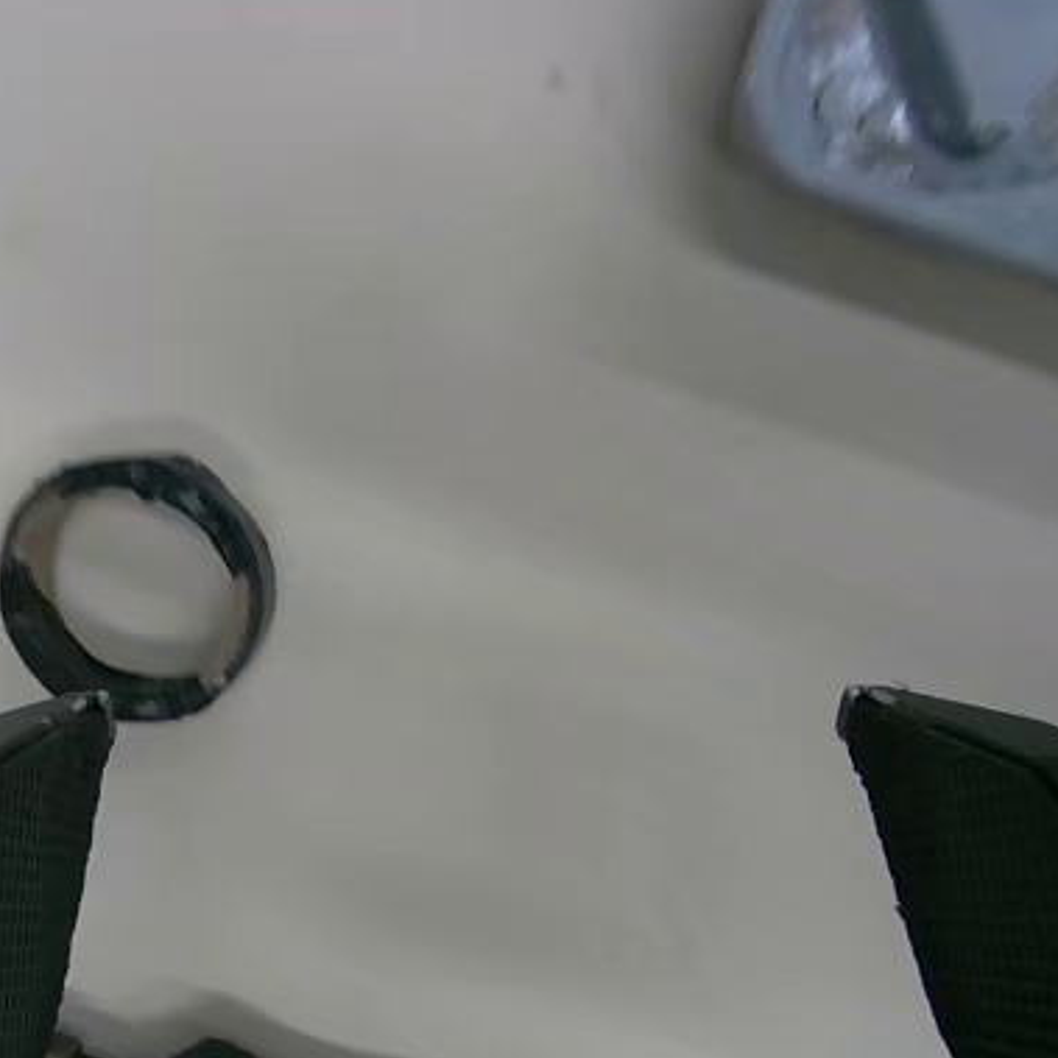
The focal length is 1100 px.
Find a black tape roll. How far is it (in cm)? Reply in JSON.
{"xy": [171, 481], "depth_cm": 17.0}
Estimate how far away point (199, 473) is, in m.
0.171
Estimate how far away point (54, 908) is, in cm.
8.9
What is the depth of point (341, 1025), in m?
0.192
